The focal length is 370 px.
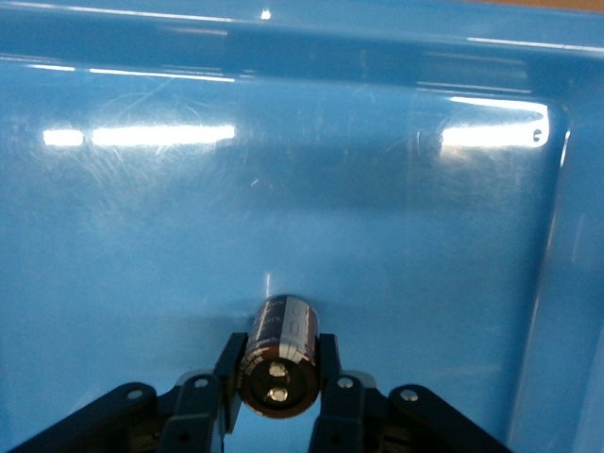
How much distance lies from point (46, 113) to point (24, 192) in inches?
1.41

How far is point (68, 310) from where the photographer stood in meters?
0.17

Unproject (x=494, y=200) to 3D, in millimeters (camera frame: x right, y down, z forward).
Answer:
(88, -14, 168)

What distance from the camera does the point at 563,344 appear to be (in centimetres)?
16.8

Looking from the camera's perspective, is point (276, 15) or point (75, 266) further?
point (75, 266)

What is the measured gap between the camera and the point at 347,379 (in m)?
0.12

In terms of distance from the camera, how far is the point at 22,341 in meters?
0.17

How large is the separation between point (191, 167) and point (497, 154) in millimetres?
137

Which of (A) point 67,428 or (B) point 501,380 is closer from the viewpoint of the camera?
(A) point 67,428

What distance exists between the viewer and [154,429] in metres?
0.10

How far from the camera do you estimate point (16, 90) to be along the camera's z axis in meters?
0.15

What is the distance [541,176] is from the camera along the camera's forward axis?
0.17 m

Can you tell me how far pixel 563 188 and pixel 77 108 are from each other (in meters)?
0.22

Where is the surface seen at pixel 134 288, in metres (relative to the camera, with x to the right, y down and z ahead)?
(-0.079, 0.027, 0.169)

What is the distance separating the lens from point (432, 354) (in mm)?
183

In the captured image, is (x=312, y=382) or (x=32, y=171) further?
(x=32, y=171)

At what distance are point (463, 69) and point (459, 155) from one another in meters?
0.04
